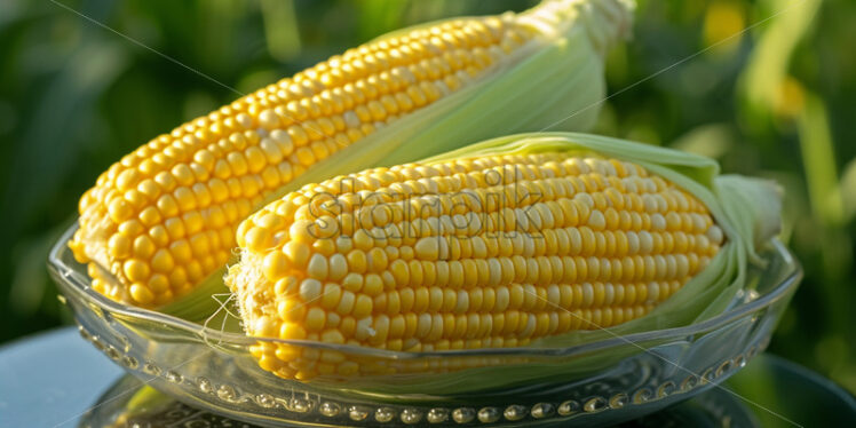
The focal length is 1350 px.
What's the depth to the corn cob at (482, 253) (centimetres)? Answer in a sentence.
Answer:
In camera coordinates, the corn cob at (482, 253) has a depth of 41.2 centimetres.
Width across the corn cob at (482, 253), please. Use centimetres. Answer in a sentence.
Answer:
To grasp the corn cob at (482, 253), the gripper must open about 6.1 centimetres.
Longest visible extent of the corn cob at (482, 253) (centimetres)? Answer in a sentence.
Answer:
From one end to the other, the corn cob at (482, 253) is roughly 17.0 centimetres.
